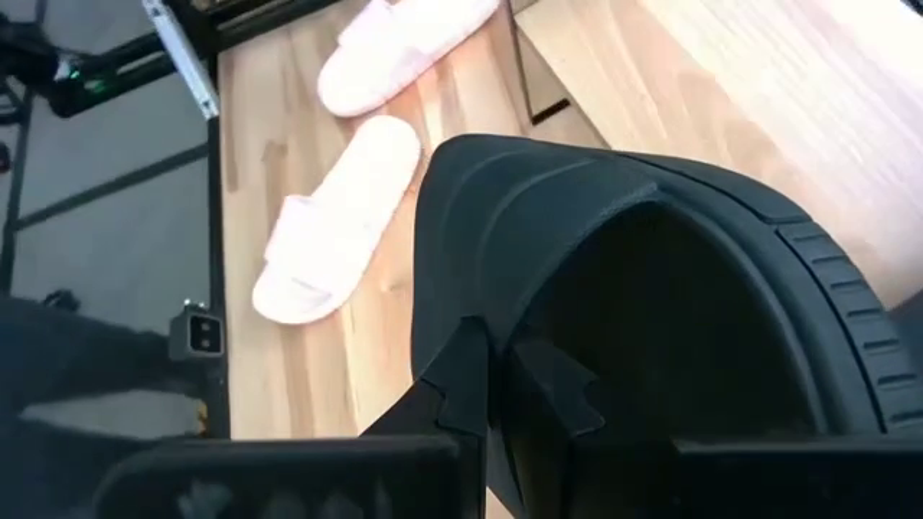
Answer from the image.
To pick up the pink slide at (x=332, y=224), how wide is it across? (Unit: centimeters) 9.8 cm
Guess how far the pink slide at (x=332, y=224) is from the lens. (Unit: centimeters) 45.4 cm
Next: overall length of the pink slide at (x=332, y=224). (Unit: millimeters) 244 mm
